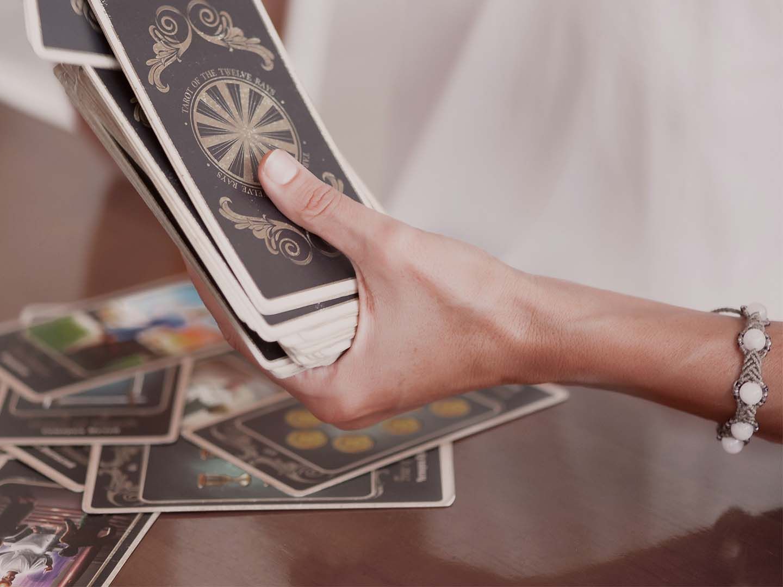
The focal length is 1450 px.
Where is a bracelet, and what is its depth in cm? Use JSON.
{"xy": [747, 378], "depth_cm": 44.0}
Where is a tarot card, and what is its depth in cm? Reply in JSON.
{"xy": [355, 451], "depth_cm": 47.2}
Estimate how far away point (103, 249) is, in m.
0.603
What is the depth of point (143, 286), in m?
0.579
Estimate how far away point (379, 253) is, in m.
0.430
